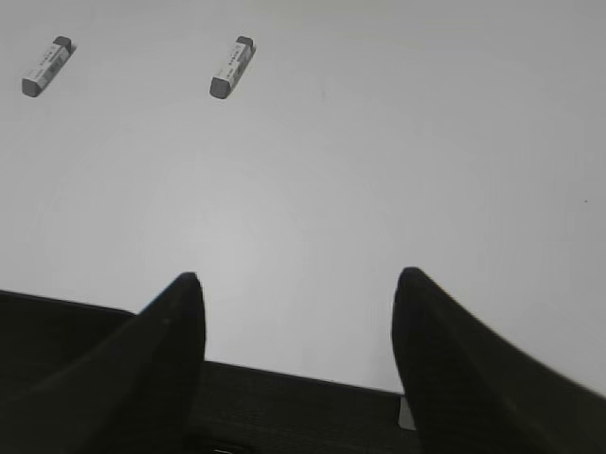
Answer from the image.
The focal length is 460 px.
I'd like the distance from the camera to pixel x=487, y=163. (in centimetres) No need to be exact.
Approx. 37 cm.
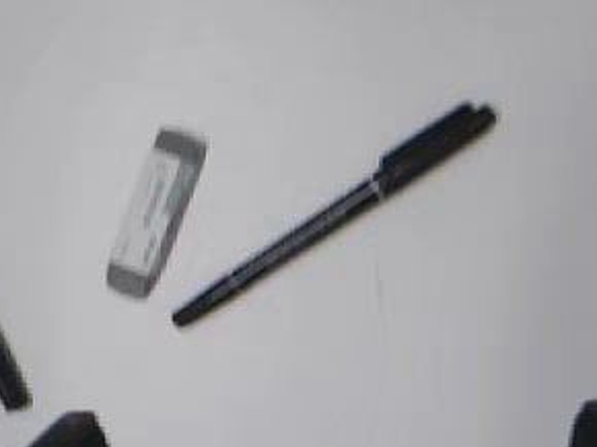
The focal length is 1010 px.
I'd like the distance from the camera to pixel x=390, y=235. (in centimetres) No need to be exact.
Approx. 36 cm.
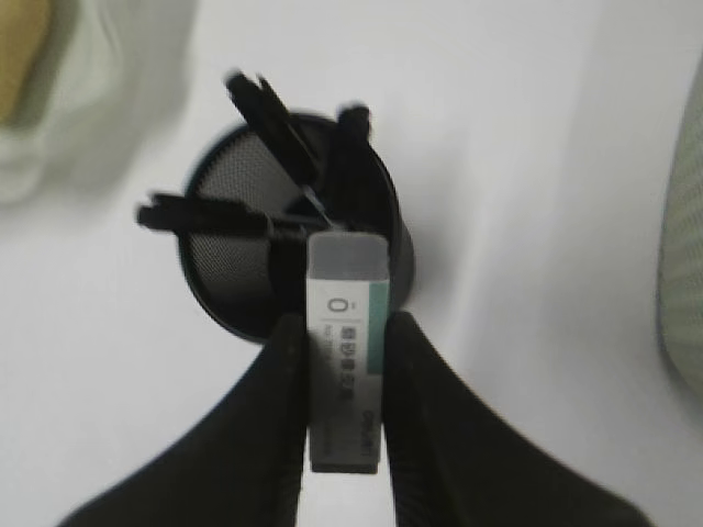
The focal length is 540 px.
I'd like the distance from the camera to pixel x=647, y=158. (in centimetres) No need to be exact.
Approx. 26 cm.
